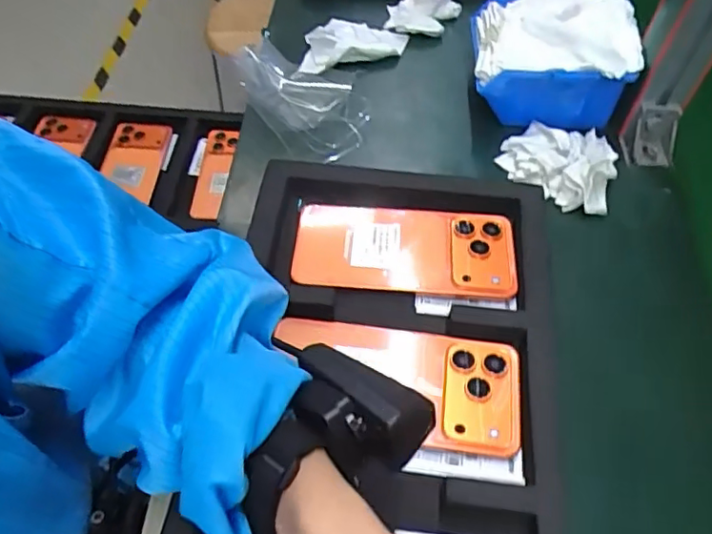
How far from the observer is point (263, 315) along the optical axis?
0.329 meters

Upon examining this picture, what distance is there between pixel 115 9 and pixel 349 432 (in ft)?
4.966

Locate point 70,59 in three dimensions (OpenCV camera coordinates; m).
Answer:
(-0.720, -0.522, 1.454)

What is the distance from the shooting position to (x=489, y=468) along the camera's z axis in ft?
1.156

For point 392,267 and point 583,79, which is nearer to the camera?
point 392,267

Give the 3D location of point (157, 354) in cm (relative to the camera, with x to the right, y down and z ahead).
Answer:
(-10.4, 4.6, 30.2)

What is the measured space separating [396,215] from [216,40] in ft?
2.384

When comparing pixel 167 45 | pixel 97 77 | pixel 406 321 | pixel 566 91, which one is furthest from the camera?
pixel 167 45

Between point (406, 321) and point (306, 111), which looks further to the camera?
point (306, 111)

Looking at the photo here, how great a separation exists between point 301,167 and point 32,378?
246mm

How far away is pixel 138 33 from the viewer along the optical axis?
1779 millimetres

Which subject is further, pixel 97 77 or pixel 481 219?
pixel 97 77

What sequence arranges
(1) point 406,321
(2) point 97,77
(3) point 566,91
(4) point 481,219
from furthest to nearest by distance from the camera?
(2) point 97,77 > (3) point 566,91 > (4) point 481,219 > (1) point 406,321

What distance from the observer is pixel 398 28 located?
23.95 inches

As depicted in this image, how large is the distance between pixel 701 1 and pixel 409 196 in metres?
0.262

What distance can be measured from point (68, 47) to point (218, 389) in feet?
4.897

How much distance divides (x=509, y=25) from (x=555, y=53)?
5.9 cm

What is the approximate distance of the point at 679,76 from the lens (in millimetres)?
479

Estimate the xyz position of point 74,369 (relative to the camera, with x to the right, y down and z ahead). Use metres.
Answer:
(-0.140, 0.051, 0.288)

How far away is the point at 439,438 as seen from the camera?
34.8 cm

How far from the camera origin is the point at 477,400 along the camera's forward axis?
36.3 centimetres

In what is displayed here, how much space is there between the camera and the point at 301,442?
25.1 cm

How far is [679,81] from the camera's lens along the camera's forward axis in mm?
481
